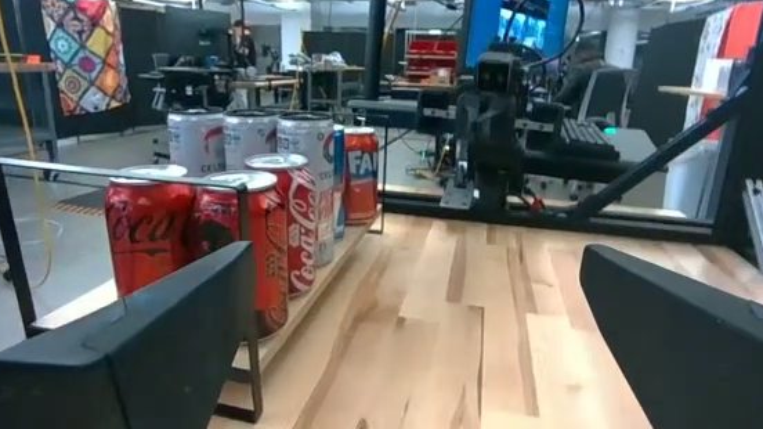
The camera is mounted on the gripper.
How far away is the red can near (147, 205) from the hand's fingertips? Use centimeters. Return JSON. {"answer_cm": 26.9}
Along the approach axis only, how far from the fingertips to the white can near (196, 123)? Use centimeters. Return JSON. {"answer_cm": 34.8}
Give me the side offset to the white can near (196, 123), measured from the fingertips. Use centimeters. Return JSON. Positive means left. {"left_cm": 19.6}
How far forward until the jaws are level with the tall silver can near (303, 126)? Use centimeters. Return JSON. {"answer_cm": 32.3}
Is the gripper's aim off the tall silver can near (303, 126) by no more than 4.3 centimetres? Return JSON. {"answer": false}
